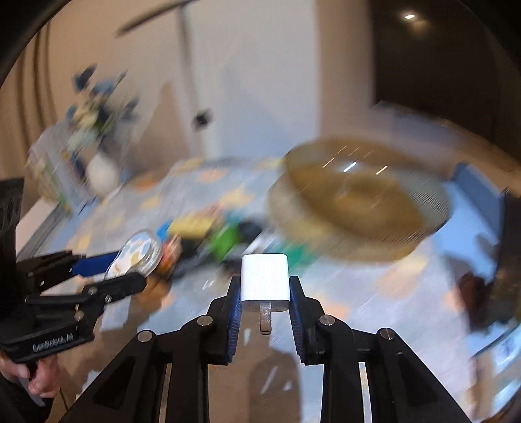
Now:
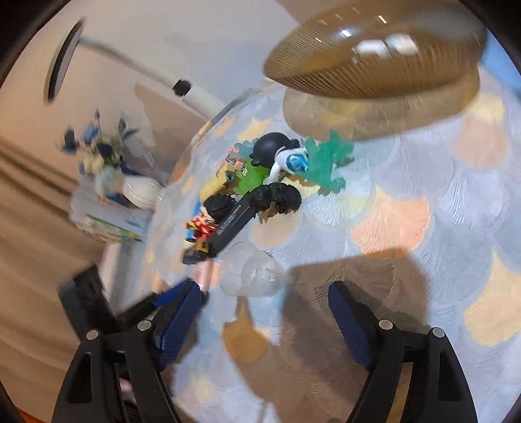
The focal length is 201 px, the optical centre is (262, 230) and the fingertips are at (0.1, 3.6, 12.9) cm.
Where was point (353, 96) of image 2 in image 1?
[329, 219]
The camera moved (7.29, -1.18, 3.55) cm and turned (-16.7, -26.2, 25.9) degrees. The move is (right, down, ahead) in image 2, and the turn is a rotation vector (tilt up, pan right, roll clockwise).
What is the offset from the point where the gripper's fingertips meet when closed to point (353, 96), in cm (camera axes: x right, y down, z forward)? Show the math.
Same point in image 1: (329, 219)
Lens distortion: too large to triangulate
Depth ≈ 11.0 cm
Right of the camera ≈ 6.5 cm
Down from the camera ≈ -9.6 cm
Offset = (right, down, depth) - fingertips = (6.5, -9.6, 11.0) - (0.1, 3.6, 12.9) = (6.4, -13.2, -1.9) cm
Between the fingers? no
